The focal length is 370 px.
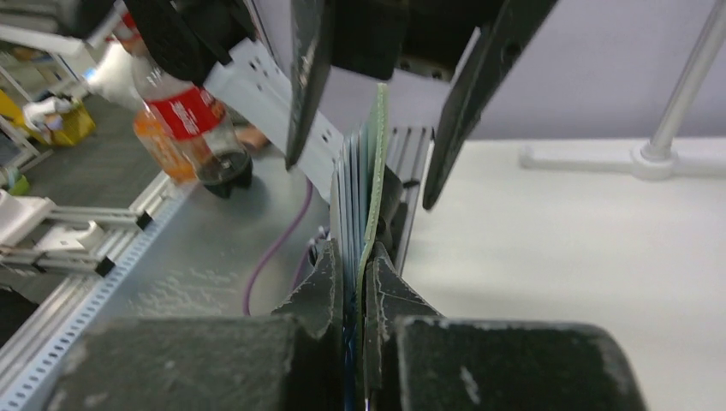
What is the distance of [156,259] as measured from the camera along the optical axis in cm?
63.5

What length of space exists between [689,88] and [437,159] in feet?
1.536

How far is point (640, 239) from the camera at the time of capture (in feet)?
1.558

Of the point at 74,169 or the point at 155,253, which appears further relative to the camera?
the point at 74,169

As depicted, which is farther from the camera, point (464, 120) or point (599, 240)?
point (599, 240)

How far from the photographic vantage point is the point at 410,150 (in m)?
0.705

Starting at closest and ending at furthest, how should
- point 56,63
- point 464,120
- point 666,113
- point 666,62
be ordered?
point 464,120
point 666,113
point 666,62
point 56,63

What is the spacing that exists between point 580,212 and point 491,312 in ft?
0.682

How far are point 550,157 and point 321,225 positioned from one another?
0.386m

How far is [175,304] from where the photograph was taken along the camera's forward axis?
0.559 metres

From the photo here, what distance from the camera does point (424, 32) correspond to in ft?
0.659

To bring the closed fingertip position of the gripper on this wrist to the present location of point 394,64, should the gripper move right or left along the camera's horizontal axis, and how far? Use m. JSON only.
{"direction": "right", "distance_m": 0.021}

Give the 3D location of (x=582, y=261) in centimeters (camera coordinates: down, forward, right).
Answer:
(7.0, 47.1, 28.3)

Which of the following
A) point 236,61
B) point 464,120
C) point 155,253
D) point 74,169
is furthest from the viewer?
point 74,169

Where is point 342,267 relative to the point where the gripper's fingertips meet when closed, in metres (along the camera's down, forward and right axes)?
(0.002, -0.037, -0.004)

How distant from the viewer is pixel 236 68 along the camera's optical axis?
14.14 inches

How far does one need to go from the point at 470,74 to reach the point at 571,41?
0.506 m

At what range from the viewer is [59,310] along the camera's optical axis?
59.6 centimetres

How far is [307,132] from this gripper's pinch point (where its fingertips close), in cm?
7.1

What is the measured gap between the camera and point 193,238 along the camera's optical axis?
2.144ft

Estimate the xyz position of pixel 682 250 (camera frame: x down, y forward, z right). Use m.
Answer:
(0.054, 0.454, 0.398)

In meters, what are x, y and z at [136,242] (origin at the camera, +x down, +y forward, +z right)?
(0.066, 0.675, -0.413)

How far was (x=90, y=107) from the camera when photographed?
3405 millimetres

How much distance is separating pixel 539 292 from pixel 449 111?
0.358 meters

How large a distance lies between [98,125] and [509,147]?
3.510 m

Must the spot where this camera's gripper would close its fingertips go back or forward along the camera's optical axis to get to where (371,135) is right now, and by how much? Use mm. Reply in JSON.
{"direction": "back", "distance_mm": 19}

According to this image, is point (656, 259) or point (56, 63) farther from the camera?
point (56, 63)
